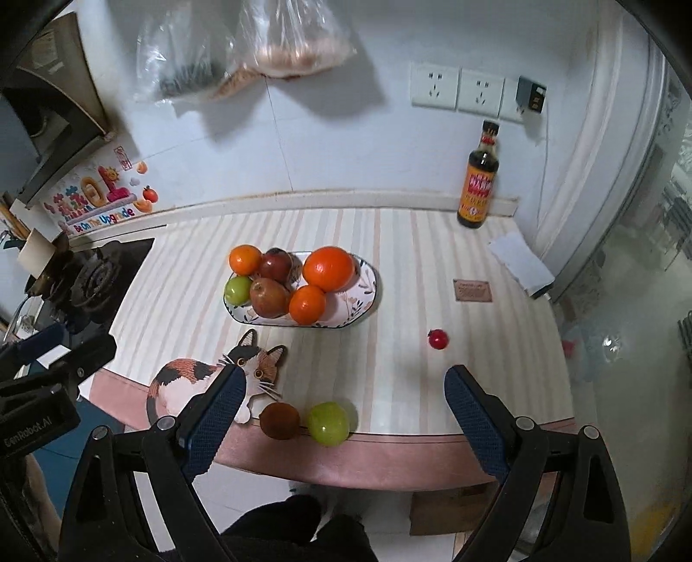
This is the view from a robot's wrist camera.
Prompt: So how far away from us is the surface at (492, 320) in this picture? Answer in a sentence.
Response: The surface at (492, 320) lies at roughly 41.8 centimetres from the camera.

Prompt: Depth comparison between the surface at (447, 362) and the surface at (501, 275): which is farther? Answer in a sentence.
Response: Of the surface at (447, 362) and the surface at (501, 275), the one farther from the camera is the surface at (501, 275).

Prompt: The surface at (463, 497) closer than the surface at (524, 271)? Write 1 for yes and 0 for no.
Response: 0

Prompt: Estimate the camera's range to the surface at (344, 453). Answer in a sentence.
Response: From the viewpoint of this photo, the surface at (344, 453) is 32.5 centimetres away.

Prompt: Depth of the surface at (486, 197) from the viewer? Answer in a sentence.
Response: The surface at (486, 197) is at a depth of 47.3 centimetres.

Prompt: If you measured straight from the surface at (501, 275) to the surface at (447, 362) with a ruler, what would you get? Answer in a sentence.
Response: The distance of the surface at (501, 275) from the surface at (447, 362) is about 22.7 centimetres.

